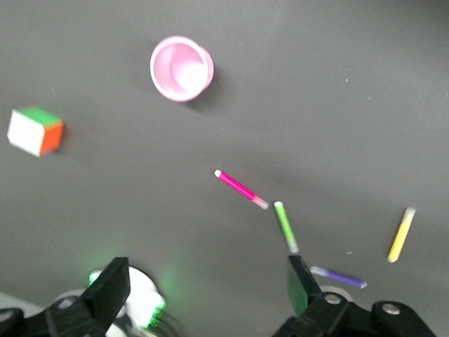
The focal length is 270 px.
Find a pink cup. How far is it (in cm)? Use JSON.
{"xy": [180, 68], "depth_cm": 50.4}
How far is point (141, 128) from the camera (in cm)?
55.6
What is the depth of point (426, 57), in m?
0.47
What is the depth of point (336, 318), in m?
0.09
